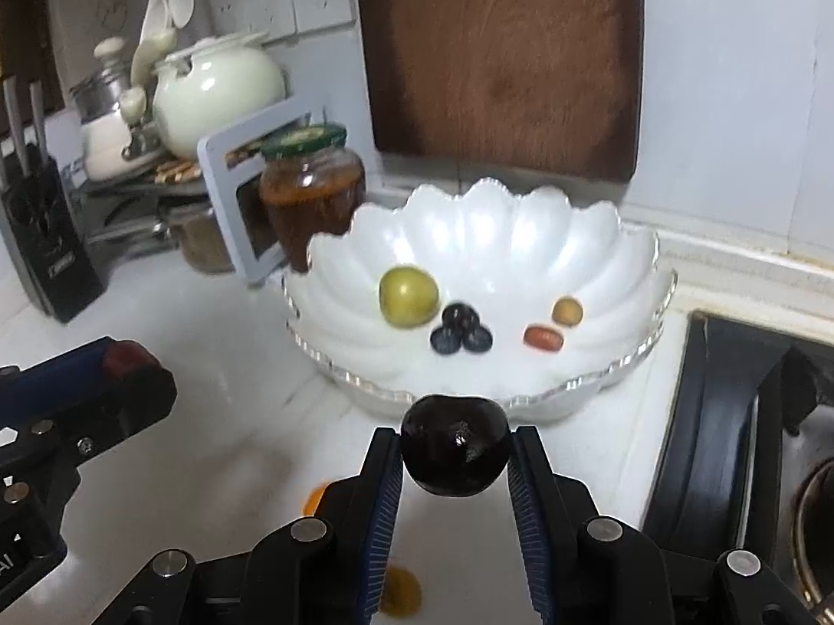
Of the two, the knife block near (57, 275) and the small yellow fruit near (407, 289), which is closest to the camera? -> the small yellow fruit
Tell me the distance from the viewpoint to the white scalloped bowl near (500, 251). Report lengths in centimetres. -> approx. 44 cm
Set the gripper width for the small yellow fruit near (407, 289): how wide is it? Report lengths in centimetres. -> approx. 5 cm
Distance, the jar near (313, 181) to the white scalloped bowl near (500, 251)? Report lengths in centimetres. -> approx. 18 cm
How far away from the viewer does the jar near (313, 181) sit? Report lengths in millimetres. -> approx. 393 mm
